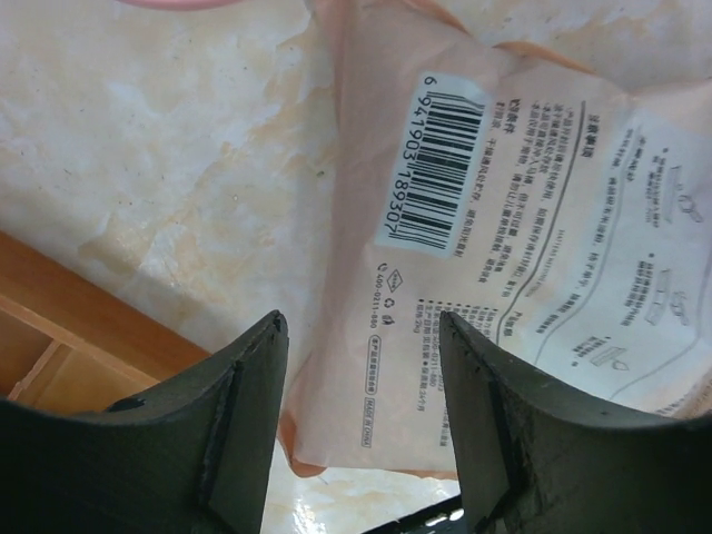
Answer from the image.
Input: What's the range from the camera to point (313, 29)? I need it in m. No need to be exact.
Output: 0.21 meters.
Input: Compute the depth of point (147, 346) in camera coordinates. I need it in m. No need to be exact.
Output: 0.22 meters.
Input: Check whether the distance from the camera to point (525, 16) is below 0.5 meters. Answer yes or no.
Output: Yes.
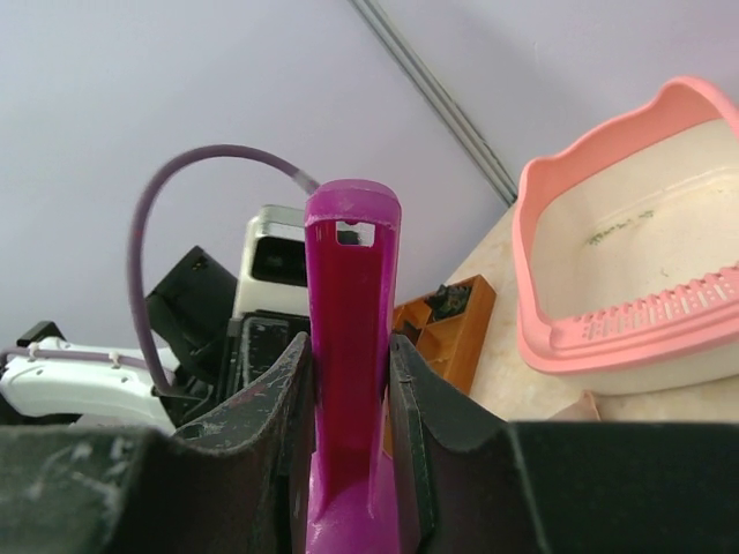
Input: What's the range from the camera to point (30, 103)? I need it in m. No need to be exact.
Output: 0.67 meters.
Input: Compute the depth of point (239, 334) in camera coordinates. I need it in m. No need to be exact.
Output: 0.25 meters.
Input: Check whether the distance from the camera to point (473, 315) is below 0.4 meters. Answer yes or no.
Output: No.
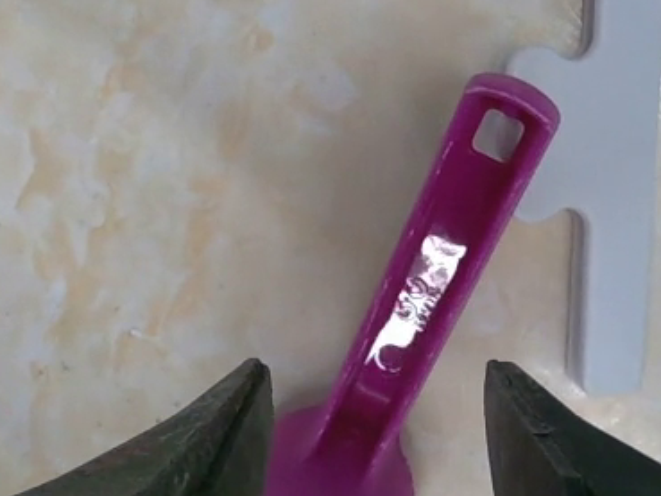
Input: What's the range from the camera to point (595, 434)? I need it in m. No need to be exact.
Output: 0.10 meters.
Input: Compute the depth of point (540, 457) in camera coordinates. I need it in m. No need to be exact.
Output: 0.09 meters.
Input: Check whether the distance from the camera to point (613, 240) is below 0.3 meters. Answer yes or no.
Output: Yes.
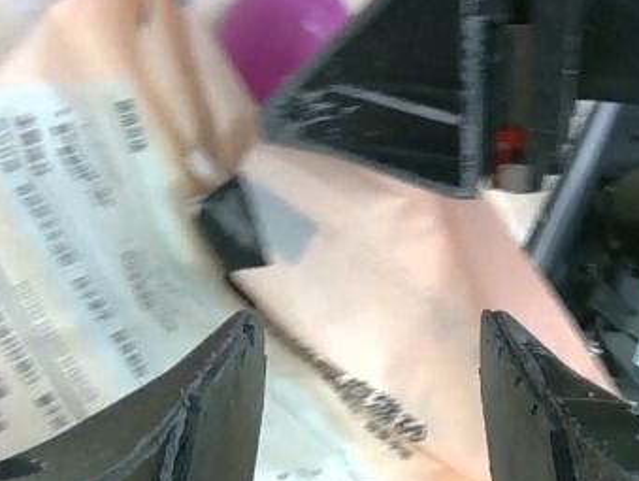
Input: What's the range from the camera to point (83, 6)? I need it in m. No need to be exact.
Output: 0.24 meters.
Input: Compute the depth of point (110, 215) in camera coordinates. I need it in m. No need to be exact.
Output: 0.23 meters.
Input: Check whether the distance from the camera to point (208, 172) is below 0.16 meters. Answer yes or no.
Output: No.
